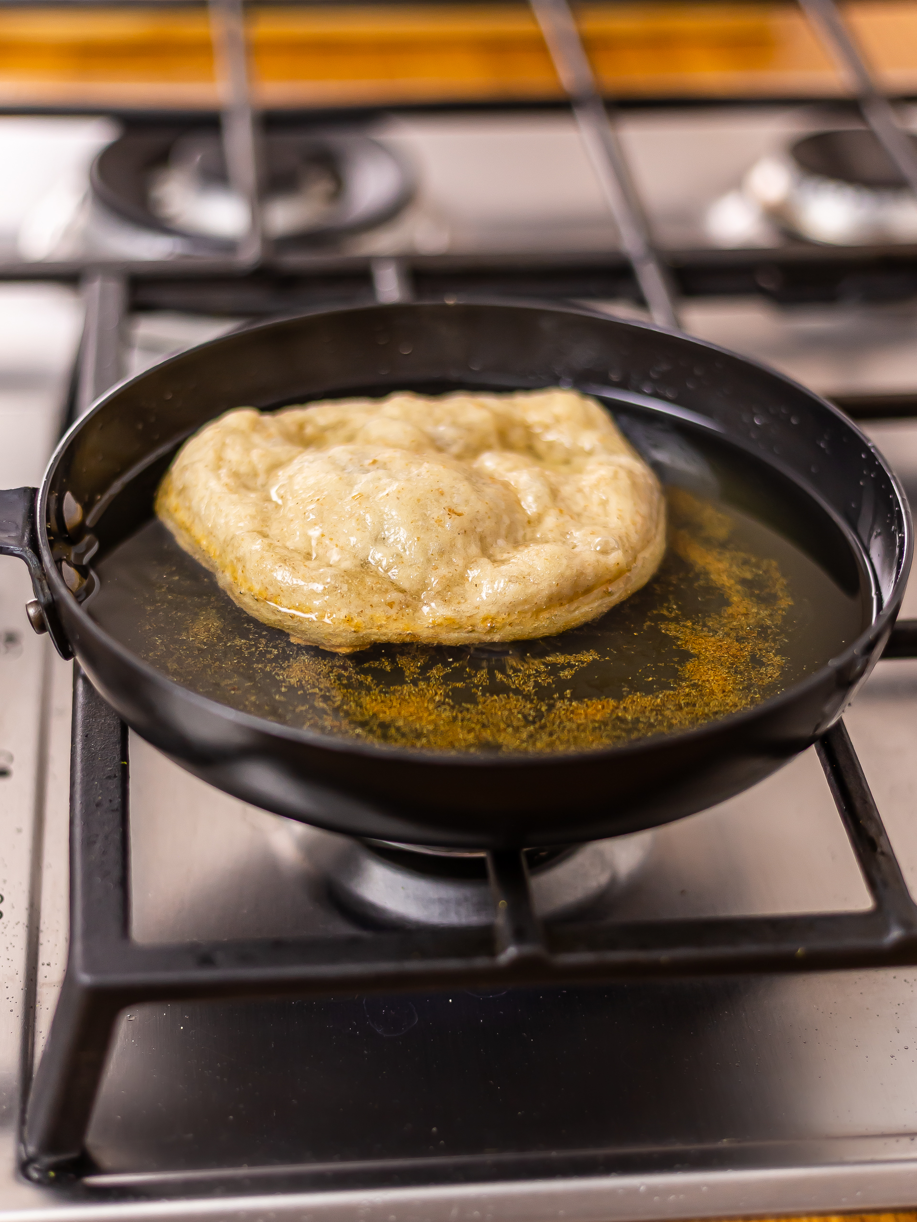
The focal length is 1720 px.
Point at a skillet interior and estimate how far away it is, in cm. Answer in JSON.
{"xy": [532, 690], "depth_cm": 37.5}
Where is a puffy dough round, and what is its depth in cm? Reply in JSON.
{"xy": [421, 515], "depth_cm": 38.9}
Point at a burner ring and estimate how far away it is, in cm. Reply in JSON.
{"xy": [204, 173], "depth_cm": 57.0}
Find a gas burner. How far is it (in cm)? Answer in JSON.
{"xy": [465, 878], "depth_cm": 38.7}
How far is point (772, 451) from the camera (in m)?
0.443
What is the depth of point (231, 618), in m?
0.389
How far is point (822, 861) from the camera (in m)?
0.398
